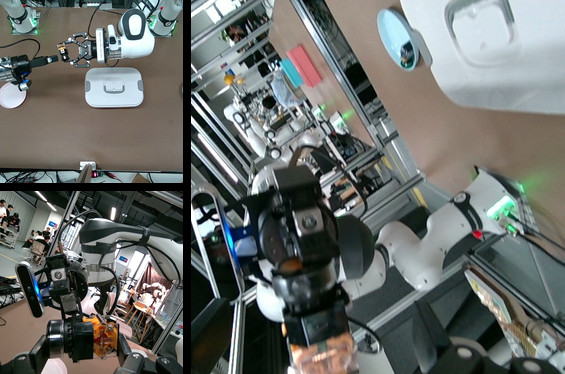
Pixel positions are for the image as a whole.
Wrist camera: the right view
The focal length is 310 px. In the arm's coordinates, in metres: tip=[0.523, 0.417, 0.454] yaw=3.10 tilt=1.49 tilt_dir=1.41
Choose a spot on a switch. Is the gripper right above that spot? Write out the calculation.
Switch: at (320, 348)
Where the gripper would land: (324, 307)
Gap right in the image: about 0.015 m
Gap up in the image: about 0.003 m
Image right, in the arm's axes = (cos(yaw), sin(yaw)) = (cos(3.10), sin(3.10)) = (-0.999, 0.042)
Image up, in the arm's axes = (-sin(yaw), cos(yaw)) = (-0.042, -0.999)
Move = gap right * image right + gap up * image up = 0.015 * (-0.999, 0.042) + 0.003 * (-0.042, -0.999) = (-0.015, -0.002) m
New position = tip + move = (0.523, 0.417) + (-0.015, -0.002) = (0.508, 0.415) m
Distance to move = sqrt((-0.015)^2 + (-0.002)^2) = 0.015 m
Lined up (within 0.02 m)? 0.015 < 0.02, so yes
